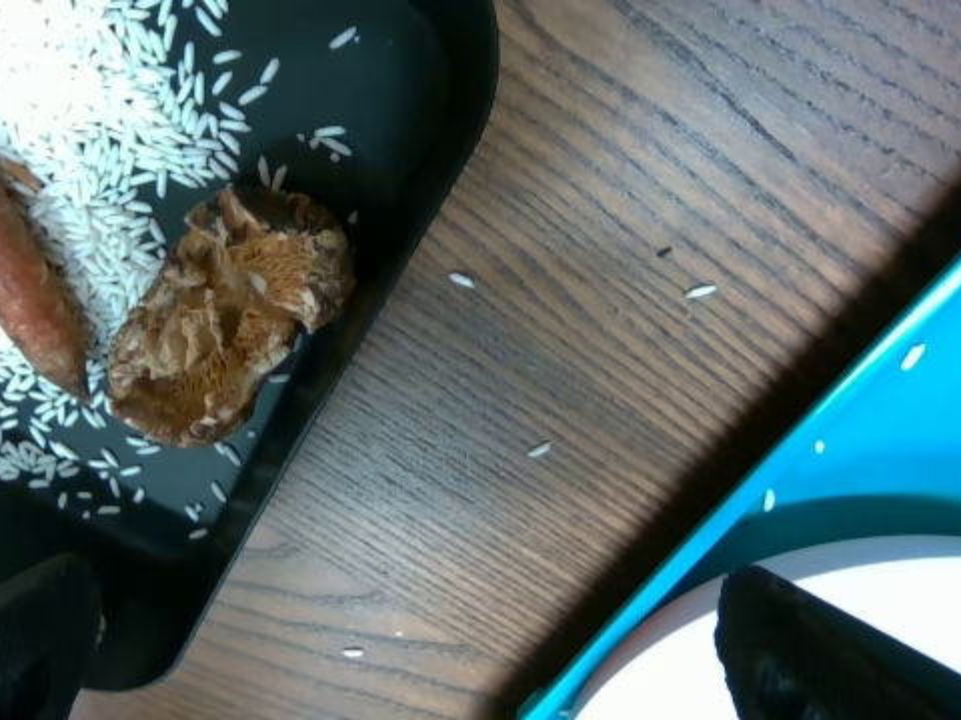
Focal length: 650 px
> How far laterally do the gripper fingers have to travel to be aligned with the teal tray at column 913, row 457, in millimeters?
right by 125 mm
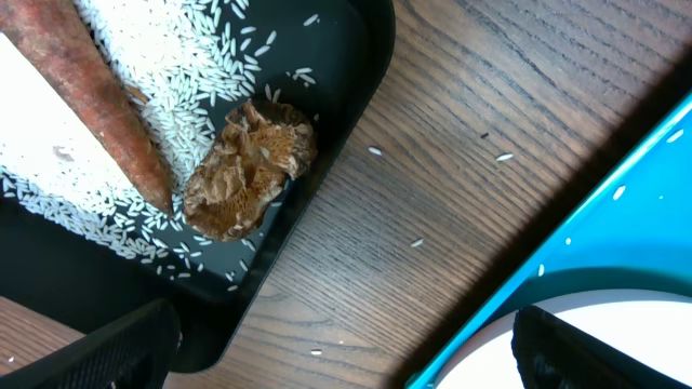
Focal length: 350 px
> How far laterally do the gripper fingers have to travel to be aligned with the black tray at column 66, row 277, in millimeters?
left by 139 mm
